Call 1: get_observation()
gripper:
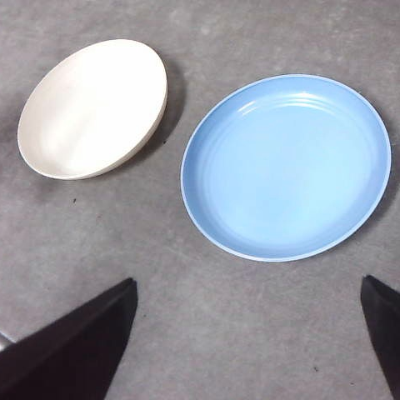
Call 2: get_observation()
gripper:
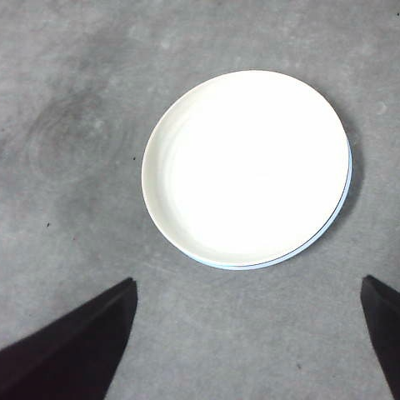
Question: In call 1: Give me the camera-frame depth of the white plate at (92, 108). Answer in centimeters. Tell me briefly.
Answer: Roughly 47.8 centimetres from the viewpoint.

